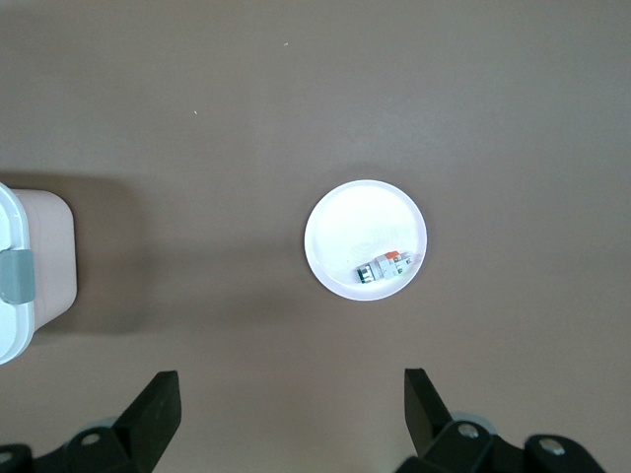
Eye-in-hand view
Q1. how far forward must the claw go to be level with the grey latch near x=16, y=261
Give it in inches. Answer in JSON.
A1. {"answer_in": 11.2}

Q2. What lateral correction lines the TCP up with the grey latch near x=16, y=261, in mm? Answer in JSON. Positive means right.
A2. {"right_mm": -341}

